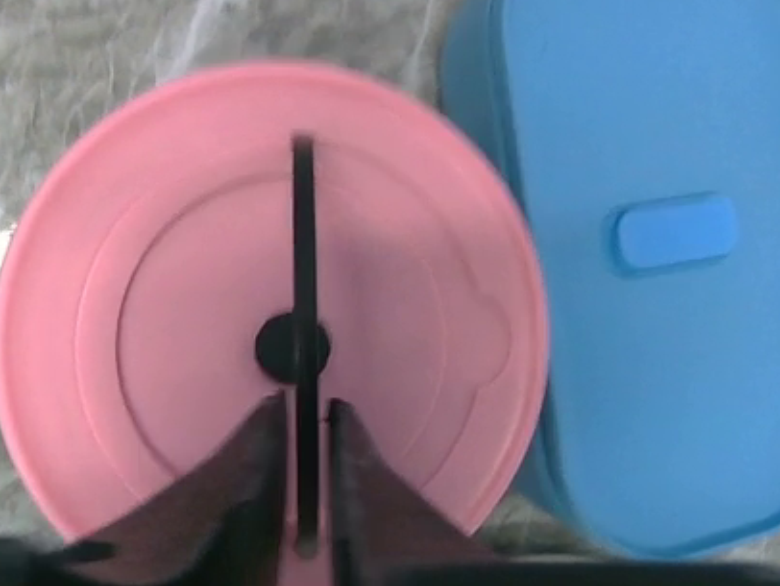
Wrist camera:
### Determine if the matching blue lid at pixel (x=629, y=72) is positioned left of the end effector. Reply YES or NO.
NO.

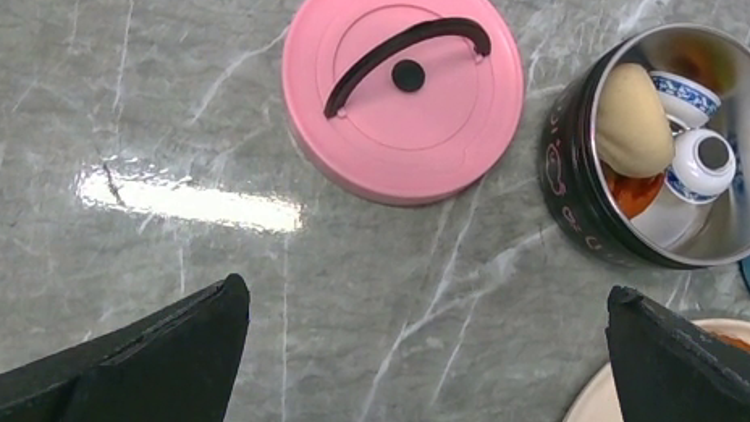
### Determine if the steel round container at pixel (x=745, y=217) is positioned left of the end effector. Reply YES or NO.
NO.

